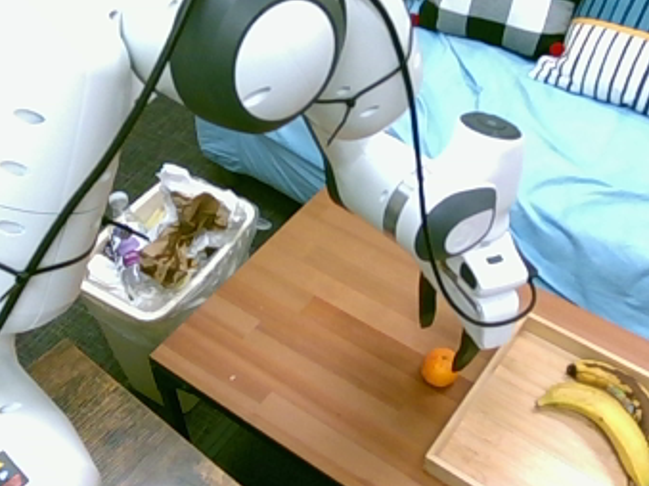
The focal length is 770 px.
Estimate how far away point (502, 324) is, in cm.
89.9
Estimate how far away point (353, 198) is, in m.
0.846
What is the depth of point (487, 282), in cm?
86.7
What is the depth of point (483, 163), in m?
0.806
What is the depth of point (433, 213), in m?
0.780
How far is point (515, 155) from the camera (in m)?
0.822
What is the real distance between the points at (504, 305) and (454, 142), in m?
0.203
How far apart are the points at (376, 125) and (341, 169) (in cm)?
22.1
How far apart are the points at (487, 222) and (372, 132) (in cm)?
25.2
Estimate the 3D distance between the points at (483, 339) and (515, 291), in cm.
7.0
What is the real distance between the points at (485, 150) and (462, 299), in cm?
21.5
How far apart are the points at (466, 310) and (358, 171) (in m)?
0.235
